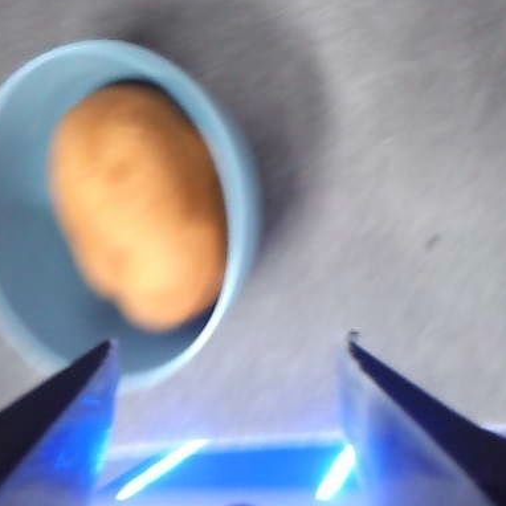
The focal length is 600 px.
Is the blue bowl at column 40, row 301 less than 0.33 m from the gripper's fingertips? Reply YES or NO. YES
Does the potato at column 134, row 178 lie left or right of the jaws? left
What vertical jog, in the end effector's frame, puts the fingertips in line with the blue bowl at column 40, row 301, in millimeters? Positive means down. 39
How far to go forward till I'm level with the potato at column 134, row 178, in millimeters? 78
